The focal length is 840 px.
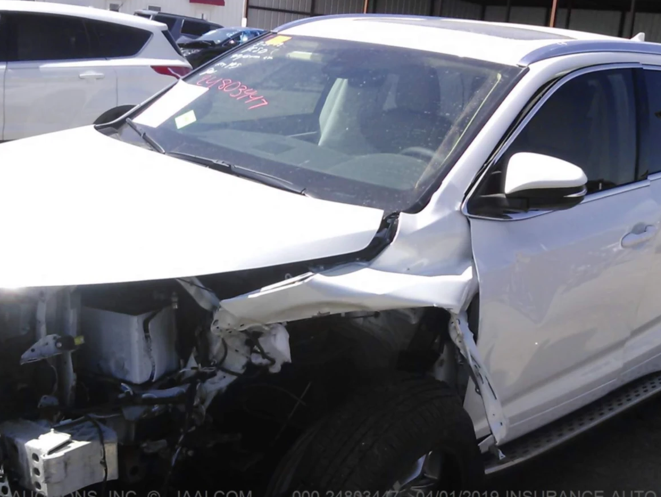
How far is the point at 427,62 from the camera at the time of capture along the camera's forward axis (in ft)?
11.6

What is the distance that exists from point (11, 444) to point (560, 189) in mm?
2020

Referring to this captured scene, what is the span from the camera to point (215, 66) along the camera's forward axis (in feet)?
13.8

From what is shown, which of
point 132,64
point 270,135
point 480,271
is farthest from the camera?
point 132,64

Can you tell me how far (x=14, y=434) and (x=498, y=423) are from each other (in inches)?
63.9

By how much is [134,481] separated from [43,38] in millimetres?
6820

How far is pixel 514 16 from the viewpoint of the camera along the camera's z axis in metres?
31.4

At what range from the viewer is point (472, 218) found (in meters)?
3.02

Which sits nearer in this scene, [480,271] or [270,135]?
[480,271]

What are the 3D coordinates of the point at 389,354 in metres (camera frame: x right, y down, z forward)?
(0.22, 0.39, 3.12)

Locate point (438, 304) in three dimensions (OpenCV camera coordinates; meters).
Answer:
(0.35, 0.18, 2.74)

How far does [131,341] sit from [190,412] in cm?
28

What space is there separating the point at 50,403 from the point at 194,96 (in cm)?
197

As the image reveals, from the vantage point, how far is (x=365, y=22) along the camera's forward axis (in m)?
3.97

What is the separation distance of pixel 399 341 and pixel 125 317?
107cm

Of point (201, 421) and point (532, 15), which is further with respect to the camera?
point (532, 15)

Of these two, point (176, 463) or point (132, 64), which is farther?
point (132, 64)

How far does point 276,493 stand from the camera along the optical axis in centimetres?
258

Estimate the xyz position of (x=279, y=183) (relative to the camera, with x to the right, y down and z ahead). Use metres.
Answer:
(-0.19, -0.23, 3.06)

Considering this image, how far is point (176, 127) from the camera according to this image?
146 inches

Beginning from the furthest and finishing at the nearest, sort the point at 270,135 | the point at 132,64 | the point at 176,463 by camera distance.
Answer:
the point at 132,64 → the point at 270,135 → the point at 176,463

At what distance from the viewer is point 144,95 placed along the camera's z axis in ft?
28.4

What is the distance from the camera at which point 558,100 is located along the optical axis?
3.49 meters
